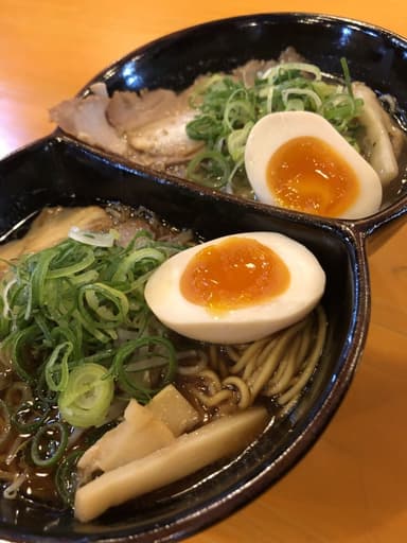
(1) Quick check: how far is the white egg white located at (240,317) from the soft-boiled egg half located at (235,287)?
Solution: 1 centimeter
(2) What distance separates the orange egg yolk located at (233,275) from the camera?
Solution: 26 centimeters
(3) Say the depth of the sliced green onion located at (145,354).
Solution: 26 centimeters
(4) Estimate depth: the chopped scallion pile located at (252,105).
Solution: 33 centimeters
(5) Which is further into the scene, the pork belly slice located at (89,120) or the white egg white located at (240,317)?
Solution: The pork belly slice
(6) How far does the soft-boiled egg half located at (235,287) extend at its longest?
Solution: 5 centimeters
